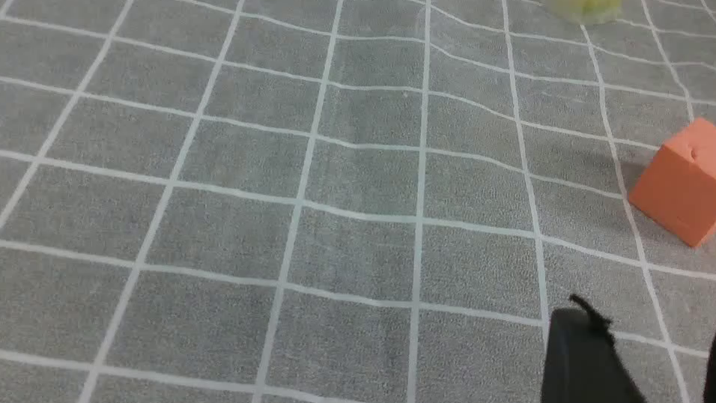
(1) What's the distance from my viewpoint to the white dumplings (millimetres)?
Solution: not in view
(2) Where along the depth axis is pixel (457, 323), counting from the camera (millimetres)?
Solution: 235
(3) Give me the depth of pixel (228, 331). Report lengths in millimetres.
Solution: 219
